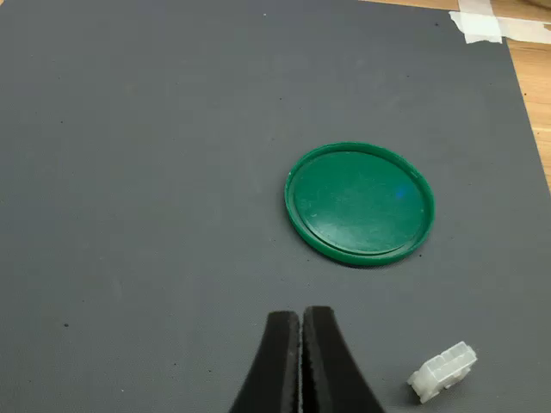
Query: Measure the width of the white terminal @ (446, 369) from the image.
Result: 1.3 centimetres
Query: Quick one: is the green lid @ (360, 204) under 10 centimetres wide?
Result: Yes
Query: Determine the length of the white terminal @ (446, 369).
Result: 3.0 centimetres
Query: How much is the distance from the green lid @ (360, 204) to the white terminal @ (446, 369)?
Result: 10.6 centimetres
